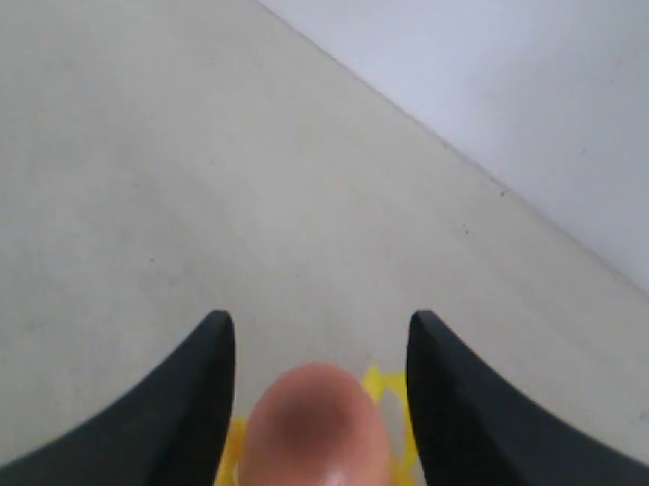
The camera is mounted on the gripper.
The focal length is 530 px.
whats the distance to the brown egg from the gripper fingers
2.7 cm
